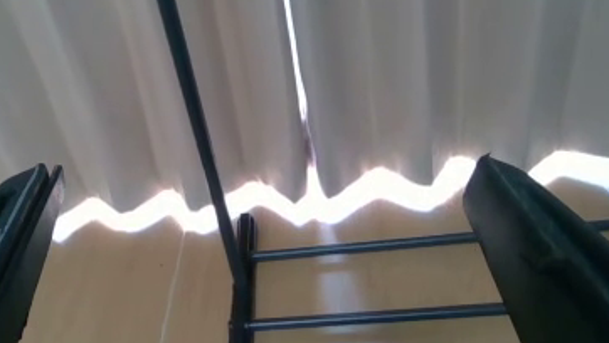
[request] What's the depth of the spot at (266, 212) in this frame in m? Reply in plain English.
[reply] The z-distance from the camera to the spot at (266, 212) is 1.207 metres.
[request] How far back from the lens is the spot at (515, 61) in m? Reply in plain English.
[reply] The spot at (515, 61) is at a depth of 1.033 metres.
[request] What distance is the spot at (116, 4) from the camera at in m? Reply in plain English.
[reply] In this image, the depth of the spot at (116, 4) is roughly 0.963 metres.
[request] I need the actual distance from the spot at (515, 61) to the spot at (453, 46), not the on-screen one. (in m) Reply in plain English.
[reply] The 3D distance between the spot at (515, 61) and the spot at (453, 46) comes to 0.108 metres.
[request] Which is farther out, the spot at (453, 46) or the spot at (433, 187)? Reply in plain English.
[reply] Of the spot at (453, 46) and the spot at (433, 187), the camera is farther from the spot at (433, 187).
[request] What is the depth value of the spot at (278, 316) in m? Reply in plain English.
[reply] Looking through the camera, the spot at (278, 316) is about 0.987 metres away.
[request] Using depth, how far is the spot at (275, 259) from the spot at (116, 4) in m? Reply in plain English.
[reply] Measured in 3D, the distance from the spot at (275, 259) to the spot at (116, 4) is 0.557 metres.
